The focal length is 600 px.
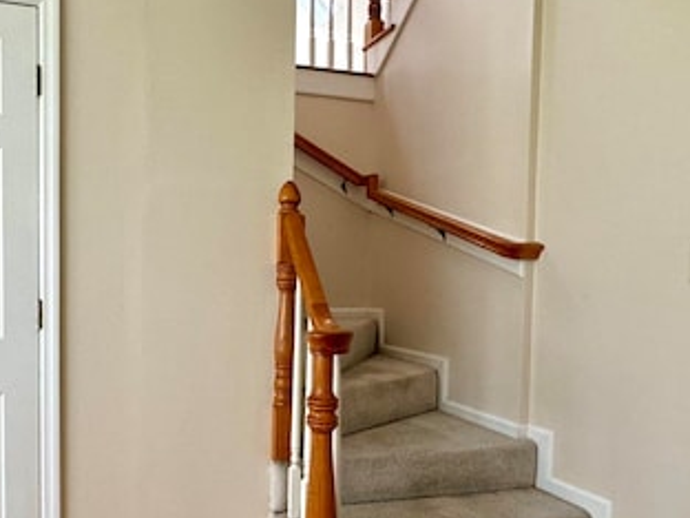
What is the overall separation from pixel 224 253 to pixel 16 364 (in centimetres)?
75

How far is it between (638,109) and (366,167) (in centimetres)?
166

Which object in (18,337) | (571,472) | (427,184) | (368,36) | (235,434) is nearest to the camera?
(18,337)

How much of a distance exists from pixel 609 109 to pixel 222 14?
1331mm

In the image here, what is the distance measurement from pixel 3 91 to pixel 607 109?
197cm

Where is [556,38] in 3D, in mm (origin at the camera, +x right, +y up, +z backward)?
(732, 798, -2519)

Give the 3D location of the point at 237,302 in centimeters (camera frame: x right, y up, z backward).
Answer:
(-37, -15, -198)

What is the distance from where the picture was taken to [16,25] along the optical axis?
1.69m

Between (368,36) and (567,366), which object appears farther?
(368,36)

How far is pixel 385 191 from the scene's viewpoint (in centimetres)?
341

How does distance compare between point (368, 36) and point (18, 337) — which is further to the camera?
point (368, 36)

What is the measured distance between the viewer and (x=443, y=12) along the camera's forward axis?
10.3ft

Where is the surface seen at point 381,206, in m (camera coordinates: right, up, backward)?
(0.15, 0.26, -3.27)

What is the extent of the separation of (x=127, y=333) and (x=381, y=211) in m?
1.79

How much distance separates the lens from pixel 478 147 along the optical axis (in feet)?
9.30

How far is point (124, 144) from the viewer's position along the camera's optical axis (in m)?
1.82

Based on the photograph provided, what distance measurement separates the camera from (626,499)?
7.00 ft

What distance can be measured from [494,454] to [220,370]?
1.11m

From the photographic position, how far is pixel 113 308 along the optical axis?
70.5 inches

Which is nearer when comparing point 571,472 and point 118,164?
point 118,164

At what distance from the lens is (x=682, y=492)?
1.99 metres

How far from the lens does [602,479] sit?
222 cm

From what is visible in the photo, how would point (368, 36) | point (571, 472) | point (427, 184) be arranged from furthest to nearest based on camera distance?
1. point (368, 36)
2. point (427, 184)
3. point (571, 472)
